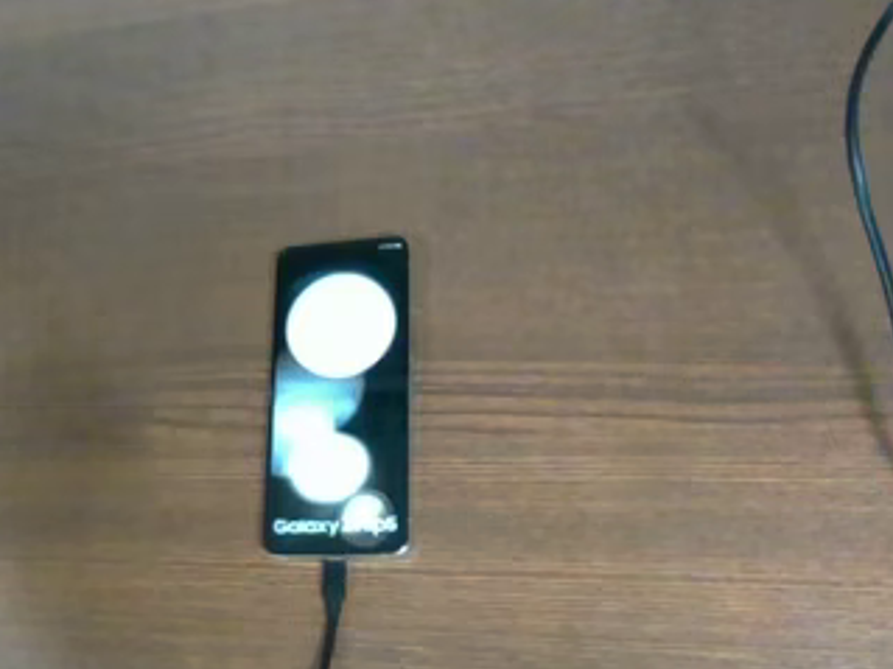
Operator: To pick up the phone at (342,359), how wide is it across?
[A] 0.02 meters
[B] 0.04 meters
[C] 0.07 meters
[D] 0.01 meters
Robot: C
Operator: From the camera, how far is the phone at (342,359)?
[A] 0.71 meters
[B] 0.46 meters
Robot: B
